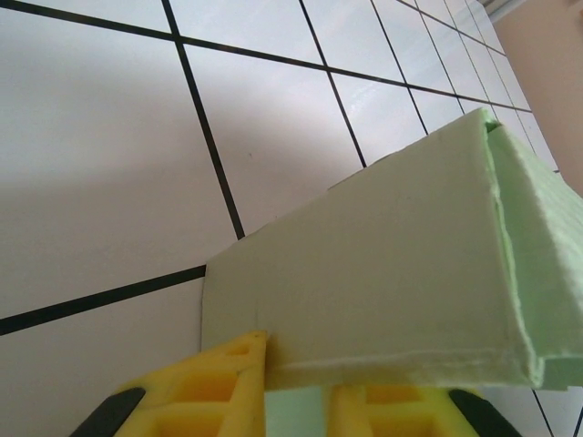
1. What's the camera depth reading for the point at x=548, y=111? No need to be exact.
591 millimeters
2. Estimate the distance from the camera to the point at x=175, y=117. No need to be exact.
142 millimeters
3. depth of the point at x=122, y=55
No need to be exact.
136 millimeters
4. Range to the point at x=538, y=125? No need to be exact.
602 millimeters
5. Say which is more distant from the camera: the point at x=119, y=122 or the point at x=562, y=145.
the point at x=562, y=145
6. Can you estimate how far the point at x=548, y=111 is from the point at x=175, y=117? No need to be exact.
669 millimeters
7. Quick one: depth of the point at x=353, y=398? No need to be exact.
62 millimeters
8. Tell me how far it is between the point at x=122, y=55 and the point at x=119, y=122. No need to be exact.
30 millimeters
